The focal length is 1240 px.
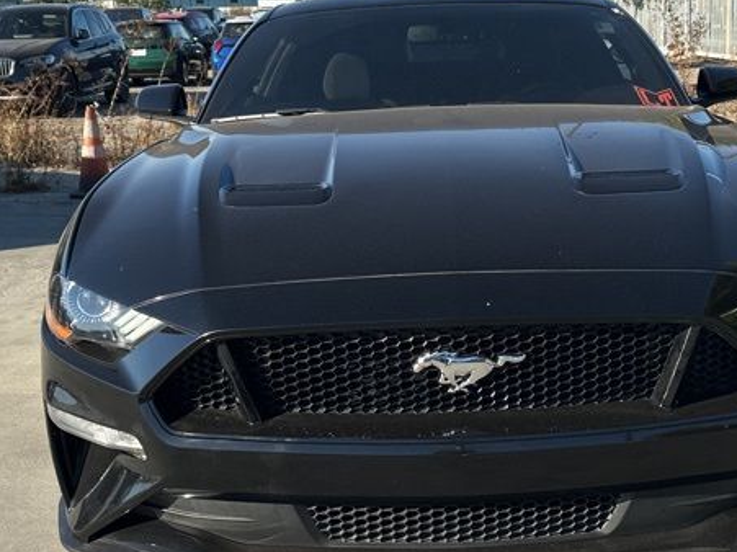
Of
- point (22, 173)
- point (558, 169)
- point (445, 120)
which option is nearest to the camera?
point (558, 169)

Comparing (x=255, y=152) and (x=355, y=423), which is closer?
(x=355, y=423)

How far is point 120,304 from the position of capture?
275cm

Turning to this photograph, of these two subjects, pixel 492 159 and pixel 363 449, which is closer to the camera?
pixel 363 449

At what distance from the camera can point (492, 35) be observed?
4572 millimetres

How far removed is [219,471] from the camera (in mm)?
2575

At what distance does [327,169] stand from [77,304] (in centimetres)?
78

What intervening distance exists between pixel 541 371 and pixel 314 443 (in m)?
0.49

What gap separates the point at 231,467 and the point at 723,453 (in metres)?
1.01

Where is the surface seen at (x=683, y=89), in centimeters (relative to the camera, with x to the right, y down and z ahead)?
(117, -69, 451)

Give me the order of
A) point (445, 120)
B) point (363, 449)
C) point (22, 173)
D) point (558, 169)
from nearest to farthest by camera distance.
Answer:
point (363, 449), point (558, 169), point (445, 120), point (22, 173)

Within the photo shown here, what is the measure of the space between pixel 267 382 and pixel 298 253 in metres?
0.31

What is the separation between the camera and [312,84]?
442 cm

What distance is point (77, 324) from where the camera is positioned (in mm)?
2814

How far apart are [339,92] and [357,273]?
1.85 m

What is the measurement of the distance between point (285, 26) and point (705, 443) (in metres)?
2.78

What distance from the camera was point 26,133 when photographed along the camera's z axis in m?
11.2

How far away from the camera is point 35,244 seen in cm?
799

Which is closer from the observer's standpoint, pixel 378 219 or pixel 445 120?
pixel 378 219

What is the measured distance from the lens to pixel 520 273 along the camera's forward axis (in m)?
2.61

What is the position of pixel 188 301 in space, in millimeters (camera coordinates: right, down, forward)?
(-380, 53, 2657)

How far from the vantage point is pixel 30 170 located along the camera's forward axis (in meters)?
10.9

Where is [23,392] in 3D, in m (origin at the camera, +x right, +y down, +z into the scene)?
(-1.35, 0.46, 4.95)
